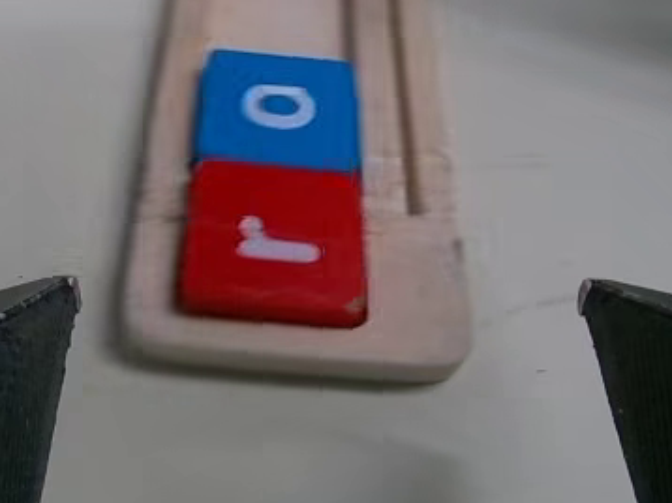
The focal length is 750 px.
Estimate the distance between the camera and the red block at pixel (x=273, y=239).
5.3 inches.
In three-dimensional space, how far apart are the red block at pixel (x=273, y=239) and the blue block at pixel (x=286, y=111)?
1.4 inches.
What's the actual width across the red block at pixel (x=273, y=239)?
1.3 inches.
